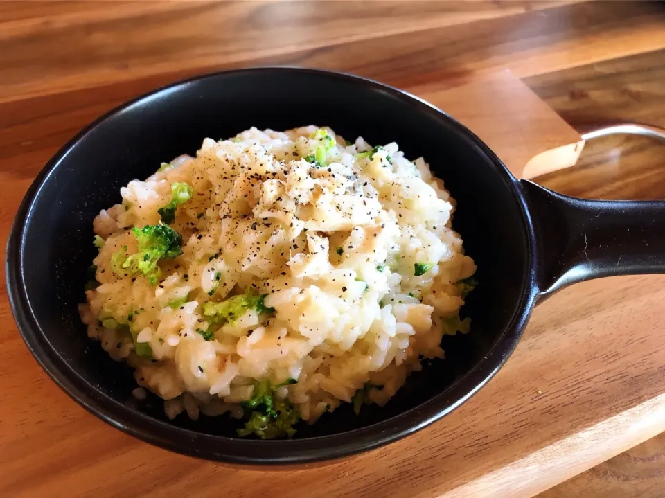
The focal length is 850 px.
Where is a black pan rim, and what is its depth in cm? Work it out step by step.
Location: (237, 445)
Edges: (17, 324), (520, 332)
Size in pixels = sqrt((520 - 17)^2 + (332 - 324)^2) = 503 px
Real size ≈ 14.7 cm
Depth = focal length * real size / size in pixels = 850 * 14.7 / 503 = 24.8 cm
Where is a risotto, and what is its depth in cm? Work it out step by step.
Location: (276, 278)
Edges: (80, 306), (467, 256)
Size in pixels = sqrt((467 - 80)^2 + (306 - 256)^2) = 390 px
Real size ≈ 13.2 cm
Depth = focal length * real size / size in pixels = 850 * 13.2 / 390 = 28.8 cm
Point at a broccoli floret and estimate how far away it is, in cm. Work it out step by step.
Location: (148, 251)
Edges: (115, 272), (179, 233)
Size in pixels = sqrt((179 - 115)^2 + (272 - 233)^2) = 75 px
Real size ≈ 2.5 cm
Depth = focal length * real size / size in pixels = 850 * 2.5 / 75 = 28.3 cm
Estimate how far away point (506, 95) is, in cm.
42.1
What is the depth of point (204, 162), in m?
0.314
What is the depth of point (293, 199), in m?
0.282
